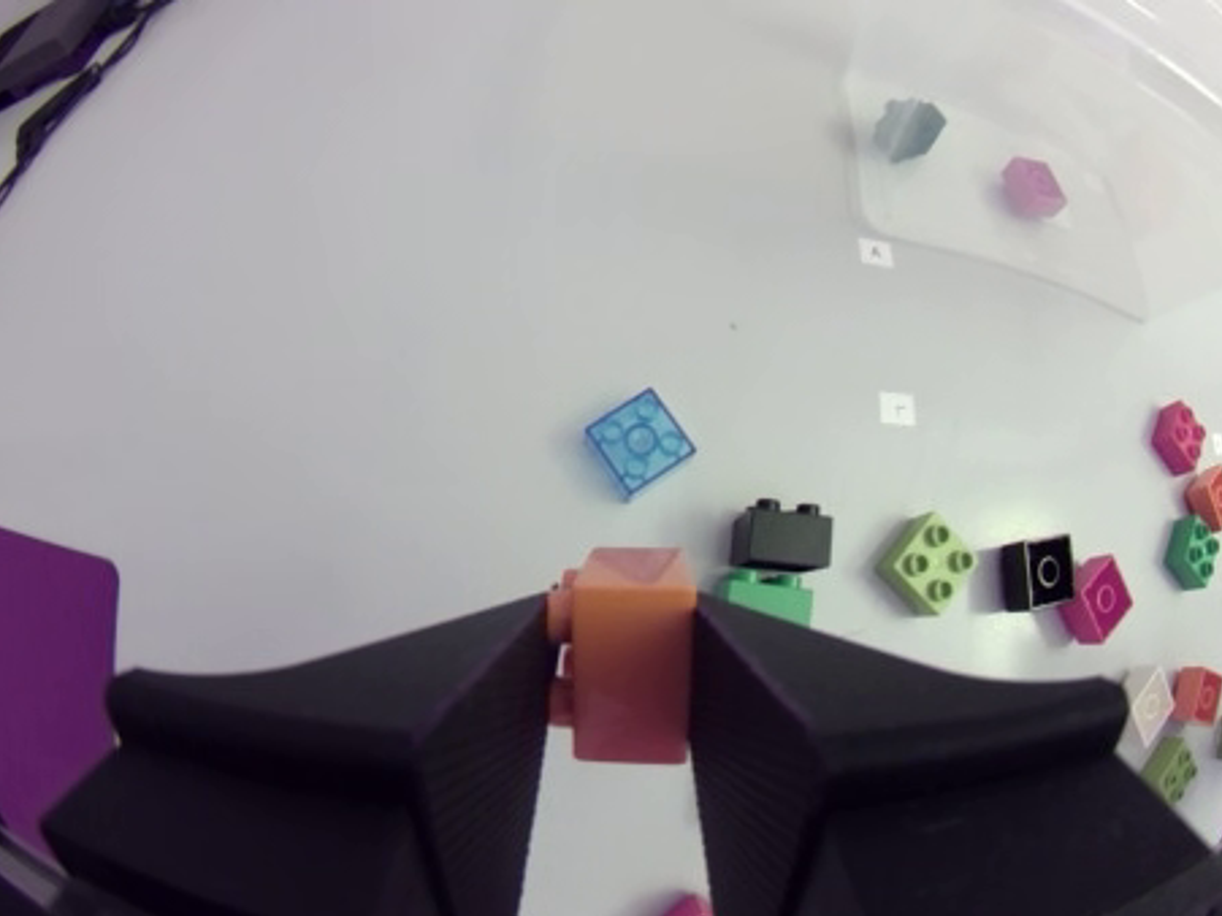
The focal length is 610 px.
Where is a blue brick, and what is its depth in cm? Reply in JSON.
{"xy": [638, 437], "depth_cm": 23.4}
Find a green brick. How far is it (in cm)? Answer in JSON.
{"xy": [928, 559], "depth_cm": 22.1}
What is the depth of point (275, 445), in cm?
24.7
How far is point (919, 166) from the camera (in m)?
0.303
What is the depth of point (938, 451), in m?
0.256
